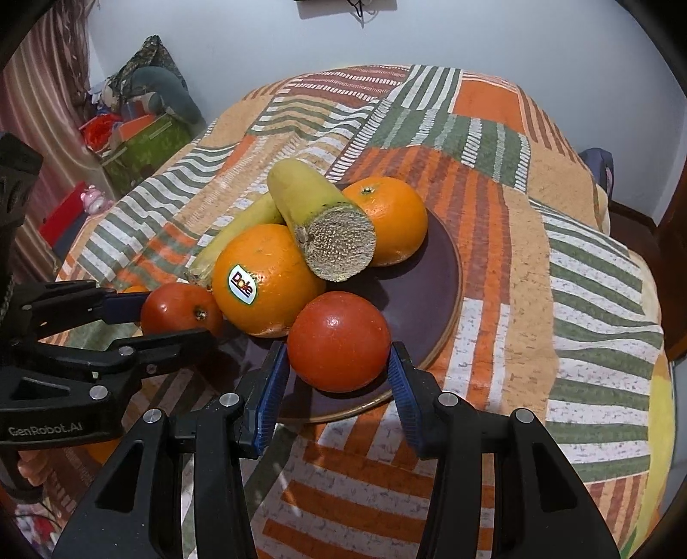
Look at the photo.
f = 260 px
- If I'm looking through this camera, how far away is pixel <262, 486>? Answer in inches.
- roughly 3.9 inches
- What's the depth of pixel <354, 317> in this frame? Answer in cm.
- roughly 10.3 centimeters
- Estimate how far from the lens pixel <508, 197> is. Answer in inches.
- roughly 8.7 inches
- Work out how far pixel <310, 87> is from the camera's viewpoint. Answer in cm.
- roughly 36.3 centimeters
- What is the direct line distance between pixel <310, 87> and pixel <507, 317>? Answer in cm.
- roughly 45.0 centimeters
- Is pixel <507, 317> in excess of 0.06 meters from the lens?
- yes
